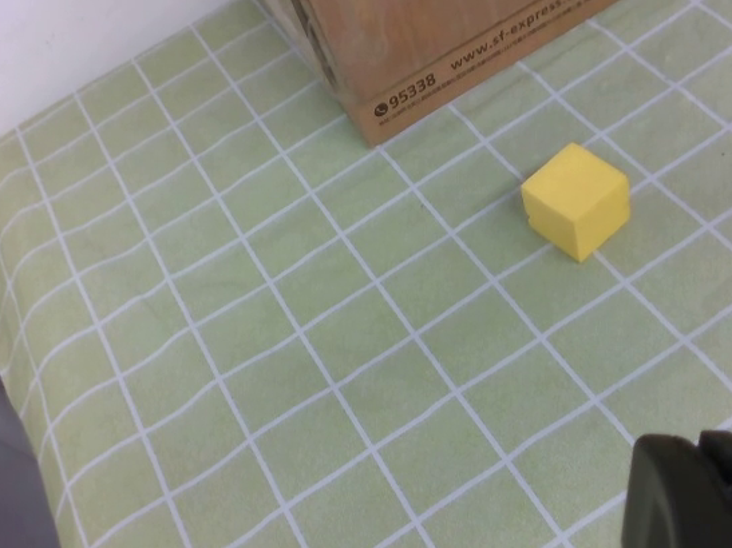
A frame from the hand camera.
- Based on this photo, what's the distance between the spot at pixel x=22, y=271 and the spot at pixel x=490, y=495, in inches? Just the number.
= 12.9
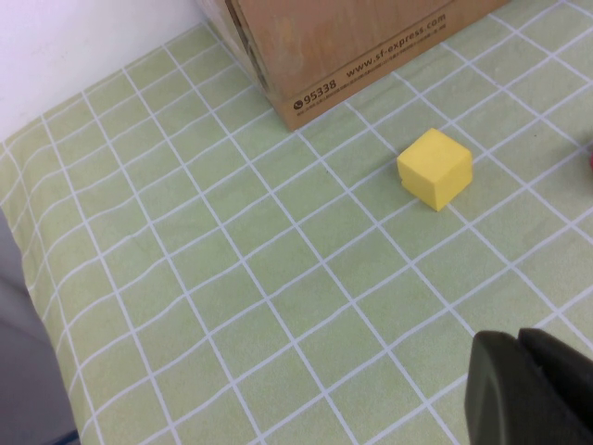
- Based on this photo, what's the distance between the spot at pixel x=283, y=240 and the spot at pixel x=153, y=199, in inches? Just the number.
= 5.2
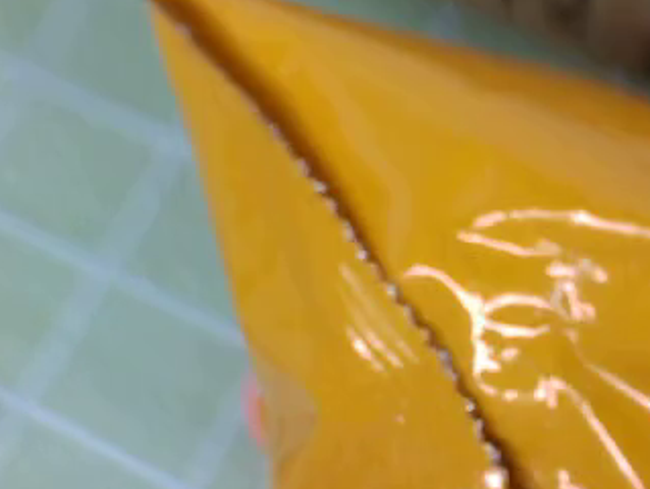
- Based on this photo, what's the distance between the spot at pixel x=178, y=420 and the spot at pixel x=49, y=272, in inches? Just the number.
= 2.0
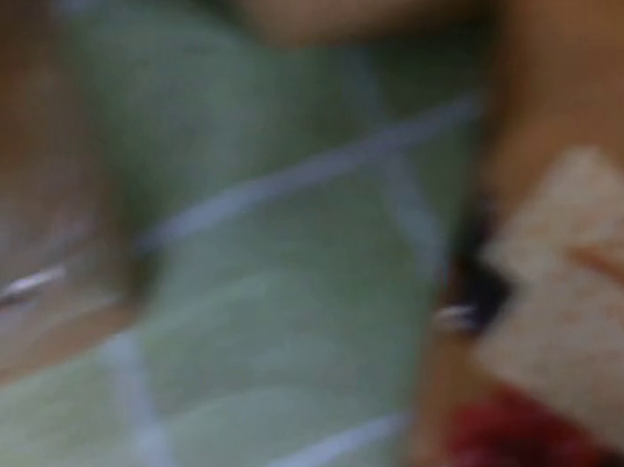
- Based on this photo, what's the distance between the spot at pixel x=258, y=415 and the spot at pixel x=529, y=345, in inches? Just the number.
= 1.7
